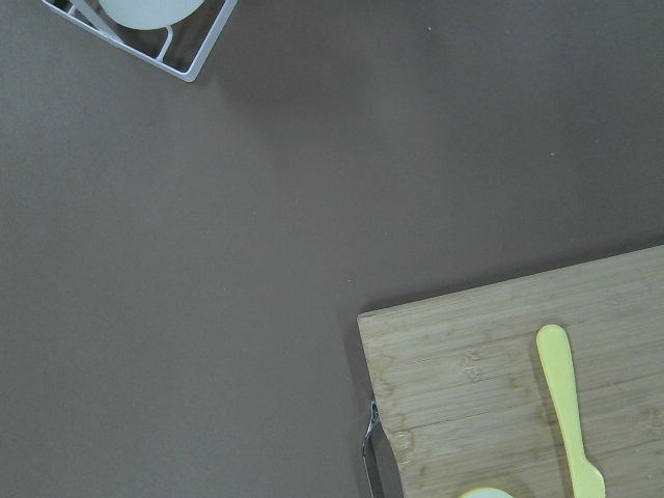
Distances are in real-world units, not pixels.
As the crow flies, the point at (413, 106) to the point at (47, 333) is 32 centimetres.
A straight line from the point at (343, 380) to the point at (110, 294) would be 19 centimetres long.
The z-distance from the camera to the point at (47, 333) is 36 centimetres.
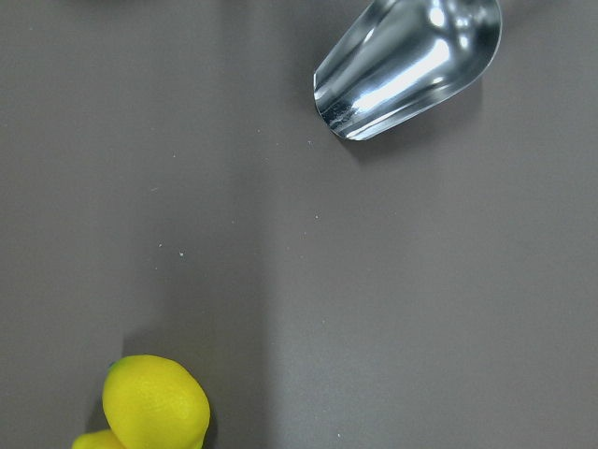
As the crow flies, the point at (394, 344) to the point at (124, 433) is 21 centimetres.
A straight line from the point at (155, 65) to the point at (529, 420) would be 43 centimetres long.
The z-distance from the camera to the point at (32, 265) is 37 centimetres.
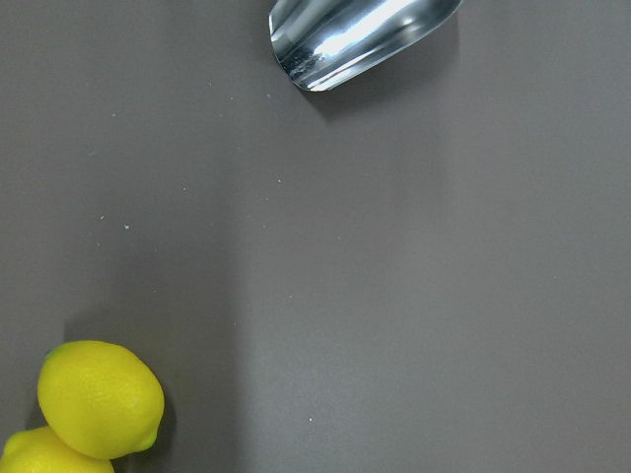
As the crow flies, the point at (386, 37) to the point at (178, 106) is 16 centimetres.
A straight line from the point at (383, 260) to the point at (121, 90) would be 23 centimetres long.
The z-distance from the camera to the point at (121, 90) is 34 centimetres.
